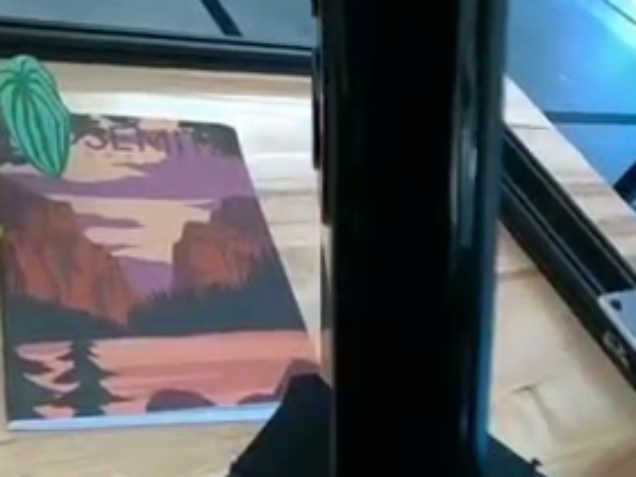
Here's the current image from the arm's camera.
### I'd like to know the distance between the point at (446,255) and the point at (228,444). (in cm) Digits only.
31

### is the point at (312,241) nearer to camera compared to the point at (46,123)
no

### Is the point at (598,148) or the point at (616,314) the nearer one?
point at (616,314)

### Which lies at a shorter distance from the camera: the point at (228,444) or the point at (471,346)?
point at (471,346)

